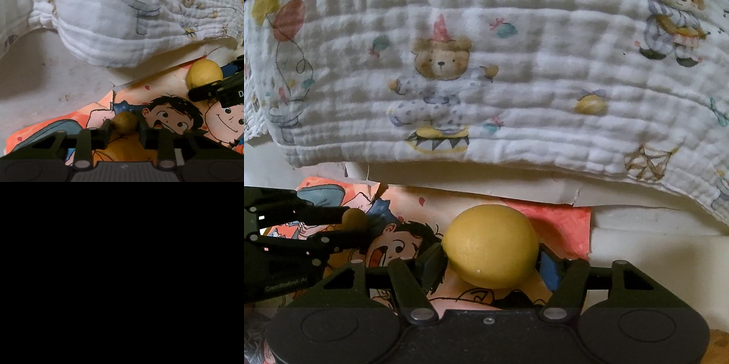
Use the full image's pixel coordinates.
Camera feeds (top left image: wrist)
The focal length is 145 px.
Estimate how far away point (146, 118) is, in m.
0.18
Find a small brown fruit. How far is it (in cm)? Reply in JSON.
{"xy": [124, 122], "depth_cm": 14.8}
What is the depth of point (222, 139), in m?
0.14
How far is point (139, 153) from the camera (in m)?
0.14
